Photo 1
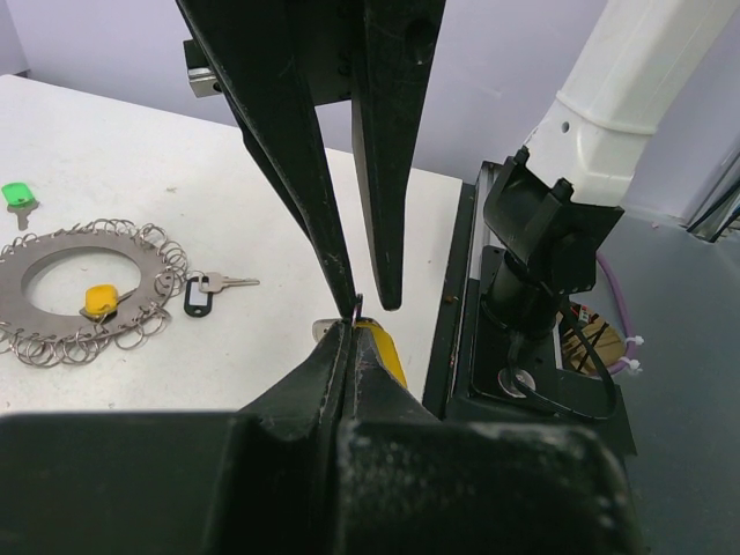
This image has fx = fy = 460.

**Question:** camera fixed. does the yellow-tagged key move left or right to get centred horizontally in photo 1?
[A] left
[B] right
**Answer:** B

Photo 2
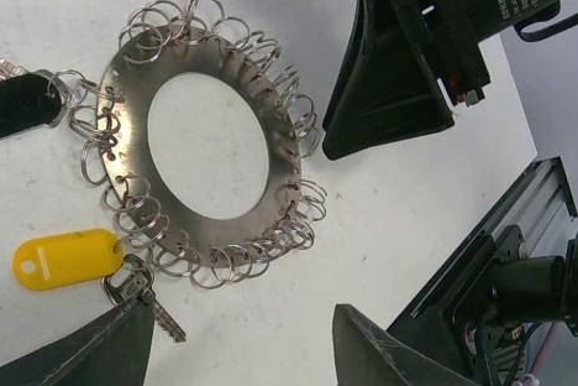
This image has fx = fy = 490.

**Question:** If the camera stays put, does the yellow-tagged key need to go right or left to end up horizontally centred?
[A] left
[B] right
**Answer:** B

